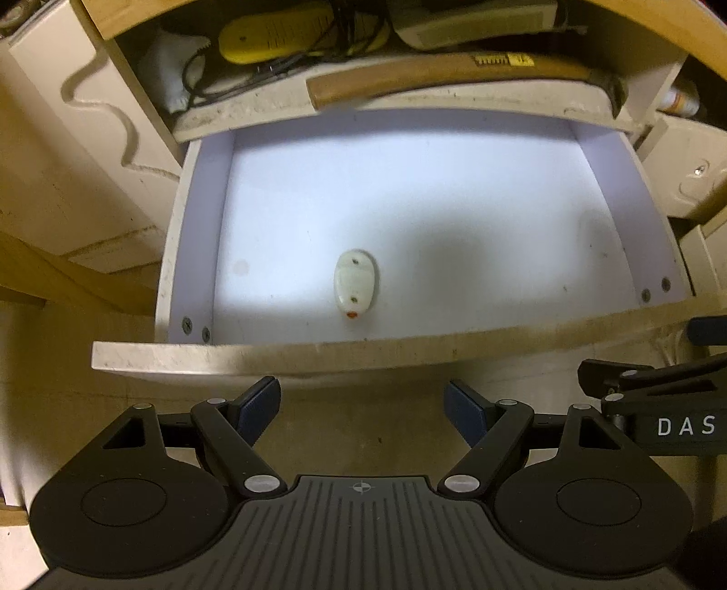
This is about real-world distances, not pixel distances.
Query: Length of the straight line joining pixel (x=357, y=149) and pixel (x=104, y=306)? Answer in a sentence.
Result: A straight line from pixel (x=357, y=149) to pixel (x=104, y=306) would be 0.306 metres long.
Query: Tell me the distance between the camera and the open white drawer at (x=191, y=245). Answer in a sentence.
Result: The camera's distance to the open white drawer at (x=191, y=245) comes out to 0.232 metres.
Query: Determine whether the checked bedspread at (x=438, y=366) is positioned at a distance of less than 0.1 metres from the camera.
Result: I can't see the checked bedspread here.
